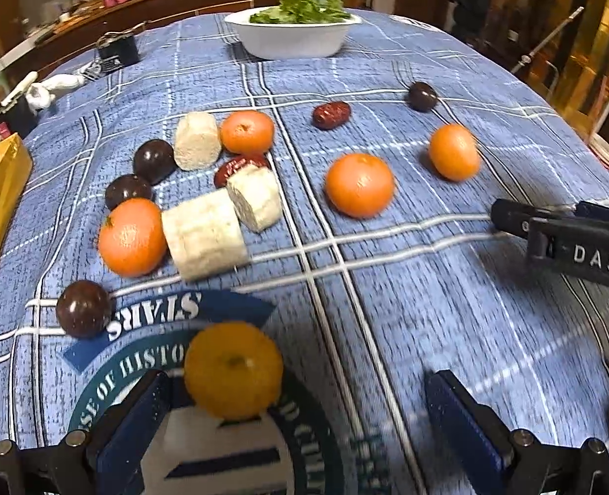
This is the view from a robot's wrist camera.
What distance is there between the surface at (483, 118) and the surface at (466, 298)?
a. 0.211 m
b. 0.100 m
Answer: a. 0.211 m
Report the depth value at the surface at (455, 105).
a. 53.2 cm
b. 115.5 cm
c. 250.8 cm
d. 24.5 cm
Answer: d. 24.5 cm
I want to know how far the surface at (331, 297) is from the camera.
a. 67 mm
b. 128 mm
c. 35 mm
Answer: b. 128 mm
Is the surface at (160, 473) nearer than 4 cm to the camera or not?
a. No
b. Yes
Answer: a. No
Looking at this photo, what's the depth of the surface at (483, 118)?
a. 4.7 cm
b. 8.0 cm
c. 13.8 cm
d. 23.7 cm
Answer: d. 23.7 cm
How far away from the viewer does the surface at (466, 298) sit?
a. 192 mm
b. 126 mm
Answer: b. 126 mm
